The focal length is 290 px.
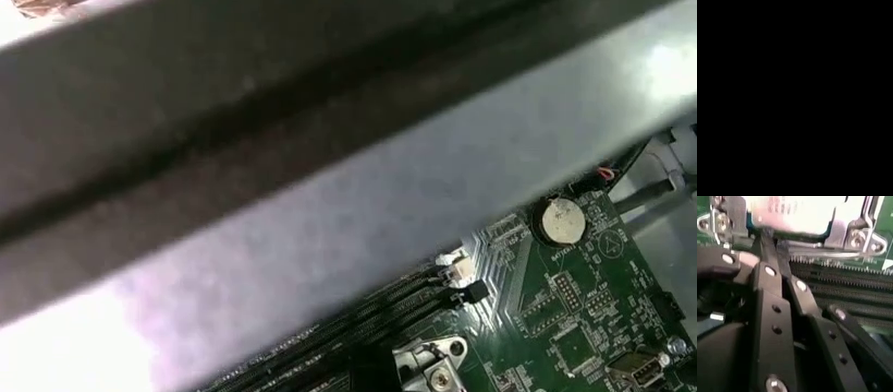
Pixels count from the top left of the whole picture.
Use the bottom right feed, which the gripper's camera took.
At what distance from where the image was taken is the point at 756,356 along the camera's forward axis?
70 mm

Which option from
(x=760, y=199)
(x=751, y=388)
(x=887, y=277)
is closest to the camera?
(x=751, y=388)

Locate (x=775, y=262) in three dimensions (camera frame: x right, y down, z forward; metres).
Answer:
(-0.009, -0.015, 0.130)

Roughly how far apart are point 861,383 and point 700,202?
11.7cm

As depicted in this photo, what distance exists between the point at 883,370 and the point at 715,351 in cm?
5.9

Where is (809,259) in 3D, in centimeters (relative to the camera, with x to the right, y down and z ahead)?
(0.8, -1.9, 16.2)

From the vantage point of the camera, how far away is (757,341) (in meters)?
0.075

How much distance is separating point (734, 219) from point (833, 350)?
87mm

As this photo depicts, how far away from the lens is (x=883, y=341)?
192 mm

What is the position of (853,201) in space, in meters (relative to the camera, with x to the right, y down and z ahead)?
(0.027, -0.043, 0.134)

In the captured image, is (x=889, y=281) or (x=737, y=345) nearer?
(x=737, y=345)

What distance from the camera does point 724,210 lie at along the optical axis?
5.57 inches

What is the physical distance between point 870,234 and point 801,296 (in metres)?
0.054

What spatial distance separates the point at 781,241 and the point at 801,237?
0.037 ft

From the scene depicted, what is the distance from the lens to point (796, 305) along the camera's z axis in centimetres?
11.0

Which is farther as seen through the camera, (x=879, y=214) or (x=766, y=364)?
(x=879, y=214)

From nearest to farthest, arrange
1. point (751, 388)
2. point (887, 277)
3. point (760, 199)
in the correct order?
1. point (751, 388)
2. point (760, 199)
3. point (887, 277)

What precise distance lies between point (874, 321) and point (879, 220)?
66mm

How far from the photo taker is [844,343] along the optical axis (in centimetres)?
9.9

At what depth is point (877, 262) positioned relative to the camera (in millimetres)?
160

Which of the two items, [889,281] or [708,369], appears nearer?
[708,369]

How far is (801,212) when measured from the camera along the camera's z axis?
0.137 meters

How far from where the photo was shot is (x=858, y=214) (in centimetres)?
13.8
